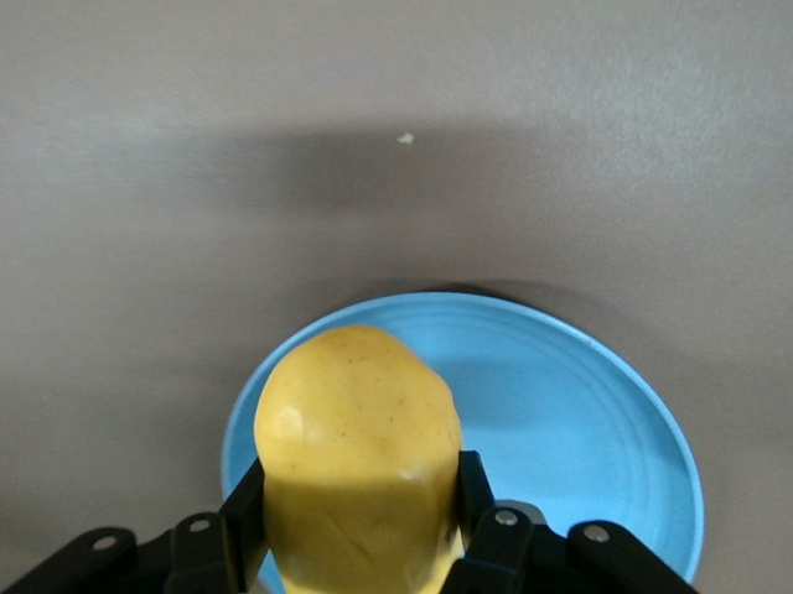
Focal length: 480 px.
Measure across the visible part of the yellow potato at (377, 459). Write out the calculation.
Physical size ≈ 5.5 cm
Edge pixels: (261, 462), (458, 458)
Size in the image = √((458 − 261)² + (462 − 458)²) = 197 px
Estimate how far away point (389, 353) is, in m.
0.137
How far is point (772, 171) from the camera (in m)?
0.162
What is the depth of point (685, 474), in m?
0.179
